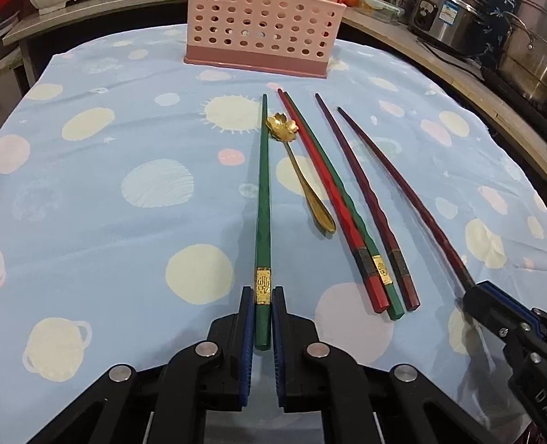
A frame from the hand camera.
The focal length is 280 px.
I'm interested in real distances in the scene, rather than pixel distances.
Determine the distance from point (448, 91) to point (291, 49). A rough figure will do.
Approximately 16 in.
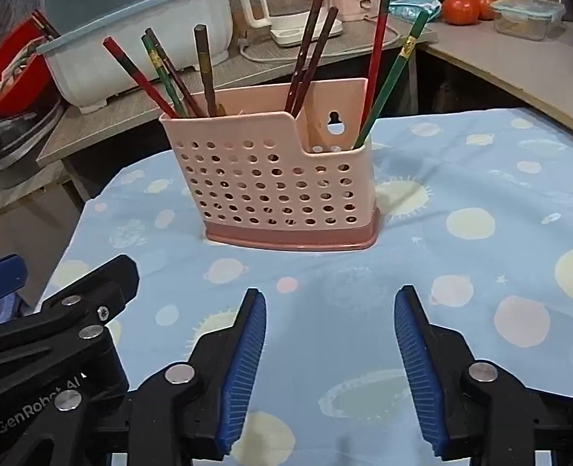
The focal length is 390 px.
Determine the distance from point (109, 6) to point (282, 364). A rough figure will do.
Approximately 35 in.
